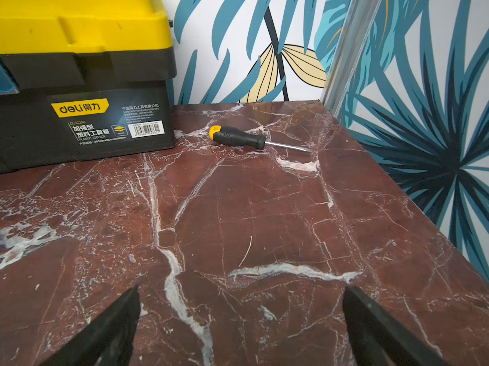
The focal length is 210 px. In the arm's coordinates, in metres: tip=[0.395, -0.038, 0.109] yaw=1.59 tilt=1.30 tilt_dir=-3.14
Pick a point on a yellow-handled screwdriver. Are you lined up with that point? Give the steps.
Yellow-handled screwdriver: pixel (226, 135)
Going straight down, the gripper lands at: (234, 347)
Error right in the picture ≈ -0.021 m
Error up in the picture ≈ 0.238 m
Picture right, in the arm's axes = (cos(yaw), sin(yaw)) = (cos(1.59), sin(1.59)) = (-0.019, 1.000)
Picture up, in the arm's axes = (-sin(yaw), cos(yaw)) = (-1.000, -0.019)
Move = error right × picture right + error up × picture up = -0.021 × (-0.019, 1.000) + 0.238 × (-1.000, -0.019) = (-0.238, -0.026) m
Goal = tip + move = (0.395, -0.038) + (-0.238, -0.026) = (0.157, -0.064) m
Distance to move = √((-0.238)² + (-0.026)²) = 0.239 m
Lined up (within 0.02 m)? 0.239 ≥ 0.02, so no
